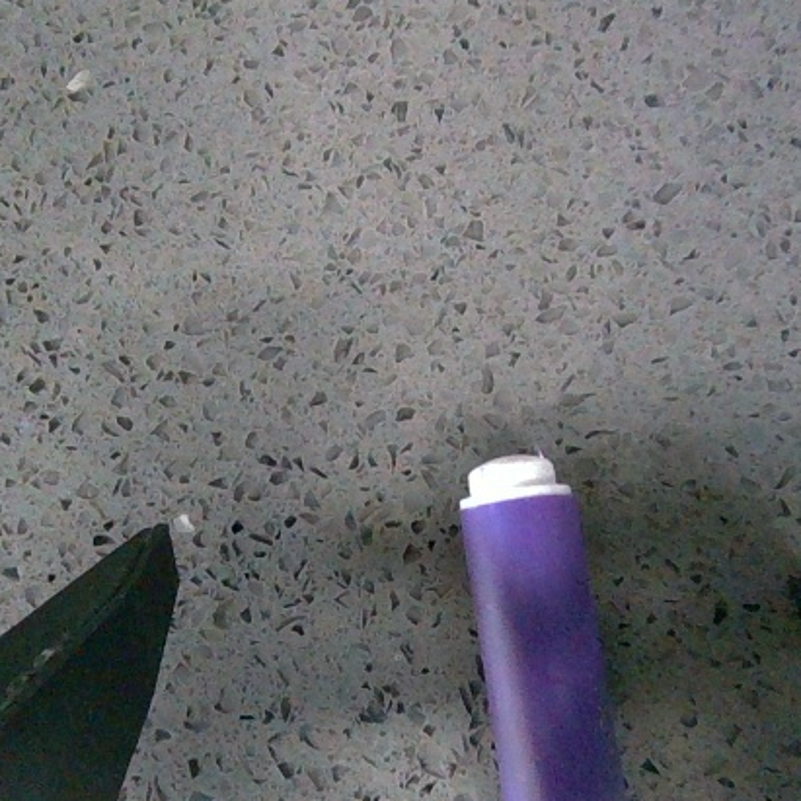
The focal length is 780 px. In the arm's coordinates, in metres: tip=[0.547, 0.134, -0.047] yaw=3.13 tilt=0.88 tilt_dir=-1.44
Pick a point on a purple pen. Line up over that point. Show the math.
Purple pen: at (560, 776)
Where the gripper would land: (475, 561)
Error right in the image ~ 0.010 m
Error up in the image ~ -0.026 m
Image right, in the arm's axes = (cos(yaw), sin(yaw)) = (cos(3.13), sin(3.13)) = (-1.000, 0.012)
Image up, in the arm's axes = (-sin(yaw), cos(yaw)) = (-0.012, -1.000)
Move = error right * image right + error up * image up = 0.010 * (-1.000, 0.012) + (-0.026) * (-0.012, -1.000) = (-0.010, 0.026) m
Target = tip + move = (0.547, 0.134) + (-0.010, 0.026) = (0.537, 0.160) m
Length of the move = sqrt((-0.010)**2 + 0.026**2) = 0.028 m
Lined up before moving (within 0.02 m)? 0.028 >= 0.02, so no
